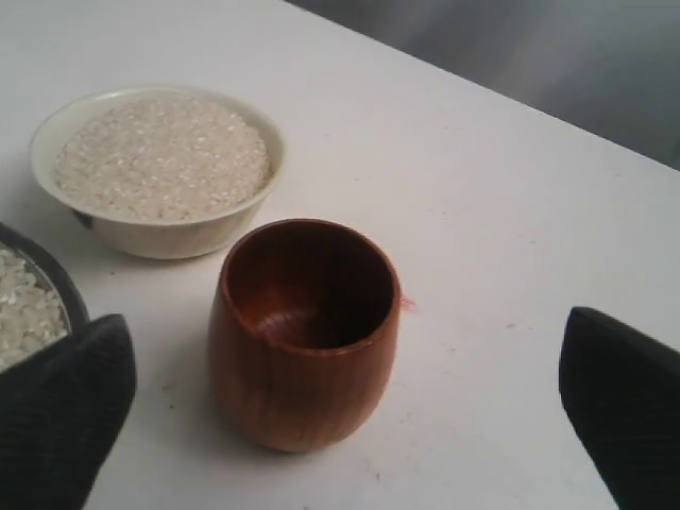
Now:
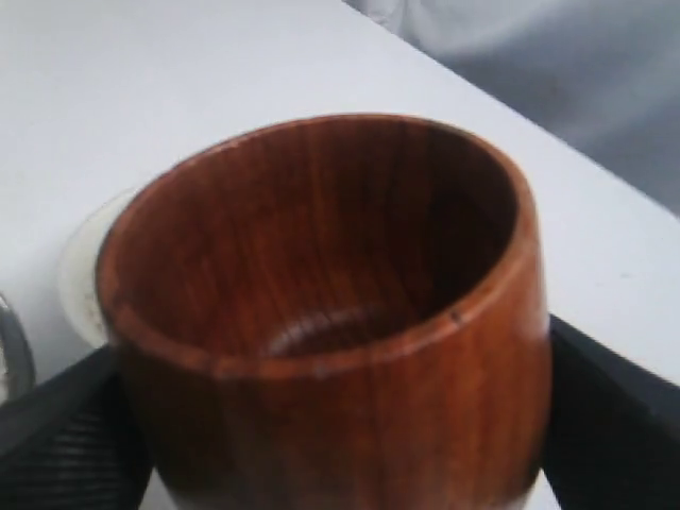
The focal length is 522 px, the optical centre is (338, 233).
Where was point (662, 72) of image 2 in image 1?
out of view
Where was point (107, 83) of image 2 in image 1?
out of view
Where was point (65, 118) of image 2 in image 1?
out of view
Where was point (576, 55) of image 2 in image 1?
out of view
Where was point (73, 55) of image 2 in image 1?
out of view
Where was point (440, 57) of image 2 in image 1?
out of view
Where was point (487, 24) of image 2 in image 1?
out of view
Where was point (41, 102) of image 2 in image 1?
out of view
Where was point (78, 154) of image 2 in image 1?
out of view
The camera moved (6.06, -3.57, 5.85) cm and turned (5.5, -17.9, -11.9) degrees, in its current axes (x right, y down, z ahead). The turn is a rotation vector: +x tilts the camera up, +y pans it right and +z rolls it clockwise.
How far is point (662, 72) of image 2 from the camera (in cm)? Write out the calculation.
Same point in image 1: out of view, so can't triangulate
Estimated depth ≈ 57.6 cm
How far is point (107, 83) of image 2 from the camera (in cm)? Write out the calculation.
Same point in image 1: out of view, so can't triangulate
Estimated depth ≈ 44.3 cm
